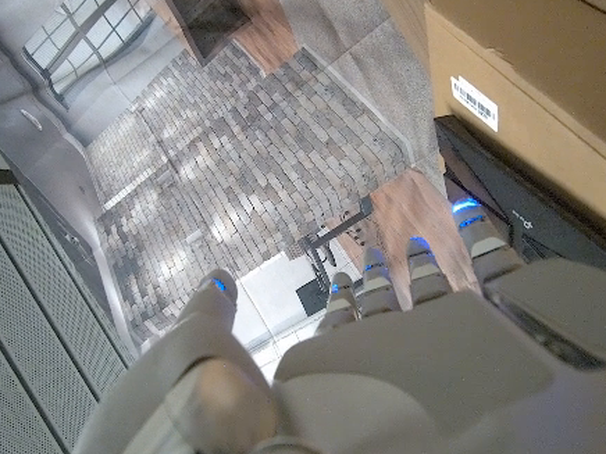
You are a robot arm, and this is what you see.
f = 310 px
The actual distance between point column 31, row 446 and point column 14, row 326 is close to 41.7cm.
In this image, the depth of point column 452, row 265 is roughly 58.6cm.
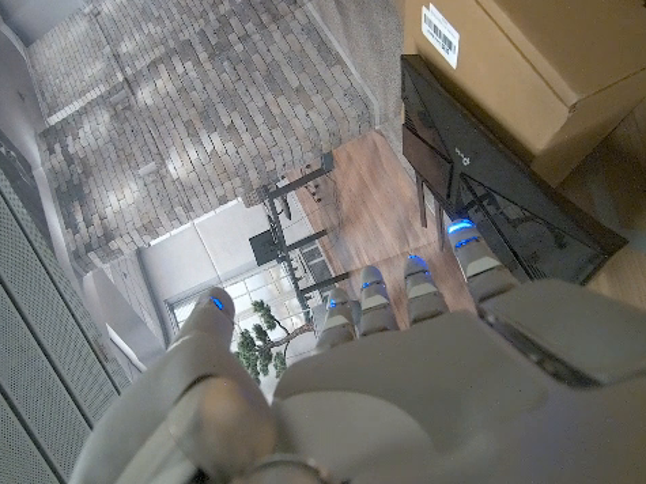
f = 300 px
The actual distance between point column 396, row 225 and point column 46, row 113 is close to 73.7cm.
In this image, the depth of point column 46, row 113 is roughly 57.3cm.
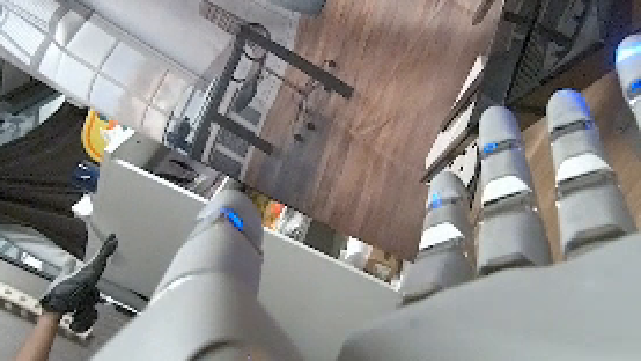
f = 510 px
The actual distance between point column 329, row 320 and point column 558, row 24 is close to 152.1cm.
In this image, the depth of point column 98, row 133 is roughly 203.9cm.
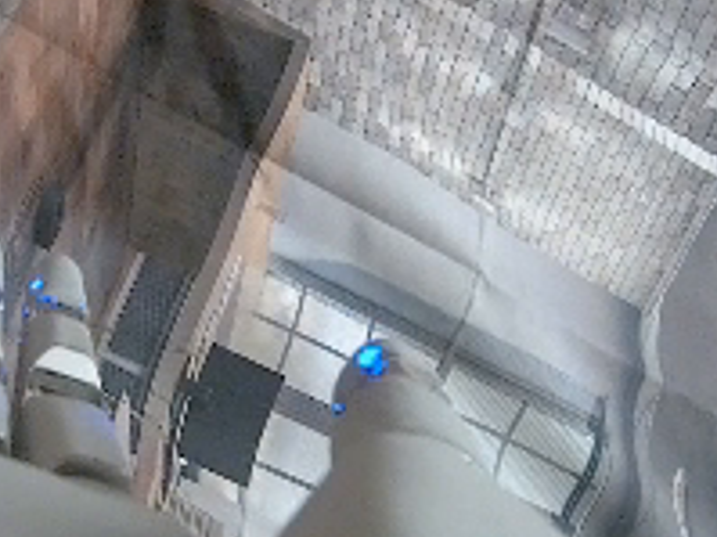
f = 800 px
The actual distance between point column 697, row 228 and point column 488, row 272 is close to 19.5cm.
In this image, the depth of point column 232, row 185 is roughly 54.8cm.
